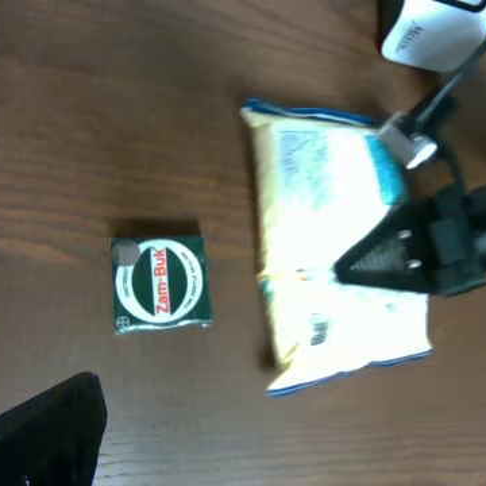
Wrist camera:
Tell me the sideways distance I'd have to cover to line up with the small green box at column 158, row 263.
A) 10.2 centimeters right
B) 10.2 centimeters left
-> B)
From the wrist camera view, how far is the pale green crinkled plastic packet from the fingertips?
A) 23.4 centimeters
B) 50.8 centimeters
-> A)
Forward gap along the tool axis between gripper tips and the small green box?
A) 39.6 centimeters
B) 18.8 centimeters
C) 8.9 centimeters
-> B)
